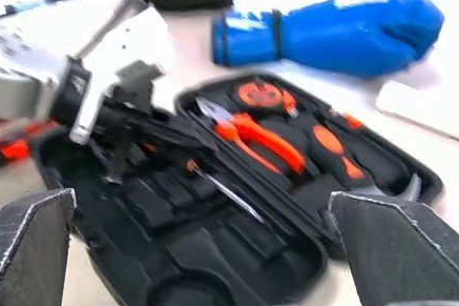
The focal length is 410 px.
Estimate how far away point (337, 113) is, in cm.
41.2
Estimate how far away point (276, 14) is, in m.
0.476
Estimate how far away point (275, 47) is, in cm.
47.5
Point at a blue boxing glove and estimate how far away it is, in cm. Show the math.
Location: (368, 32)
Opposite edges: (227, 65), (435, 7)
Size in the image = sqrt((435 - 227)**2 + (65 - 7)**2) = 216 px
Actual size ~ 23.4 cm
Distance from the camera = focal length * actual size / size in the image = 410 * 23.4 / 216 = 44.4 cm
